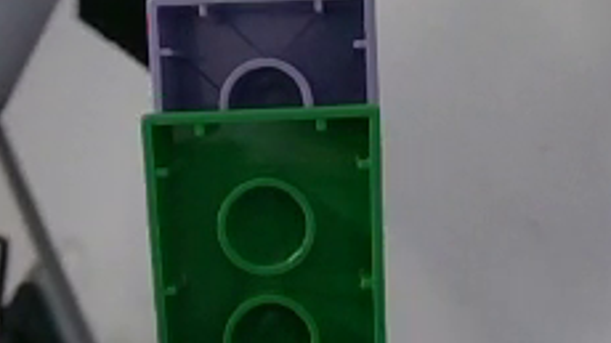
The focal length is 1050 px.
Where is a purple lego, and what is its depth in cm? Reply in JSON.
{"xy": [290, 49], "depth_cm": 14.4}
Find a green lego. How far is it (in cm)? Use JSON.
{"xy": [261, 195], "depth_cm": 13.9}
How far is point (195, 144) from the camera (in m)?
0.136
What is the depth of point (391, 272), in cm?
43.2
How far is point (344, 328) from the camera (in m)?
0.143
